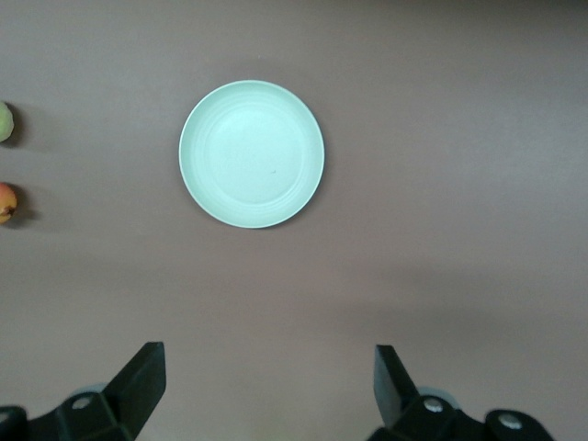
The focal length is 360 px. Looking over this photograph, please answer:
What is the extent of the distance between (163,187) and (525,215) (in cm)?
59.8

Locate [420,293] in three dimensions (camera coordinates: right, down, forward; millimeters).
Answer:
(209, 121, 598)

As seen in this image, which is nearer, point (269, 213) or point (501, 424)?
point (501, 424)

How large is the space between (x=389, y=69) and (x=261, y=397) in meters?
0.596

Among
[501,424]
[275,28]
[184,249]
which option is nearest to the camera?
[501,424]

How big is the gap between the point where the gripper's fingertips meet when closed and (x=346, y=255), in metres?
0.442

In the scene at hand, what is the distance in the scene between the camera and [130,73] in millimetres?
563

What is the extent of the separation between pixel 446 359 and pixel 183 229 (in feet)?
1.656

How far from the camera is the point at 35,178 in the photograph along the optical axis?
591 mm

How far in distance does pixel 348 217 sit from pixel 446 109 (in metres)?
0.229

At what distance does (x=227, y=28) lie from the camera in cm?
54.9

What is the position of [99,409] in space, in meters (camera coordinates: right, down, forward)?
(-0.058, 0.056, 0.104)

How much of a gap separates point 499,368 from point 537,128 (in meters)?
0.409

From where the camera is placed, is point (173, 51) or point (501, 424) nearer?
point (501, 424)

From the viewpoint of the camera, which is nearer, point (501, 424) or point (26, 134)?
point (501, 424)

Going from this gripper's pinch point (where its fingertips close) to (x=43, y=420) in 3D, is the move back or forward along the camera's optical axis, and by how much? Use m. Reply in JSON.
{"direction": "back", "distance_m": 0.058}

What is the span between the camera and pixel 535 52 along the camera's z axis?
54.3cm

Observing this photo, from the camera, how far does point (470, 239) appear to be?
1.918ft

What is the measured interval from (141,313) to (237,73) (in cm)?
44.0

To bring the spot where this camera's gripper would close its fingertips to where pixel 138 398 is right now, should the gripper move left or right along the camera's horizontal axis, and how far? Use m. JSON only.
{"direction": "left", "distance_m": 0.045}

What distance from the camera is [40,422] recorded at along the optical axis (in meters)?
0.105

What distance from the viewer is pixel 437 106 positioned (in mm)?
558

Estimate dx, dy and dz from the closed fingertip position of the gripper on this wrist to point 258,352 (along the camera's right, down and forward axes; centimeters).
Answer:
(-5.5, 16.9, 45.9)

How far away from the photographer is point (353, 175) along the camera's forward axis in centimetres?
57.8

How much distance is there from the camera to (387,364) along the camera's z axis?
12.8 centimetres

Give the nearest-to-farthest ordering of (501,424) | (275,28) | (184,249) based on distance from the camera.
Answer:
(501,424), (275,28), (184,249)

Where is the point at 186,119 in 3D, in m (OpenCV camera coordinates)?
(-0.169, -0.158, 0.548)
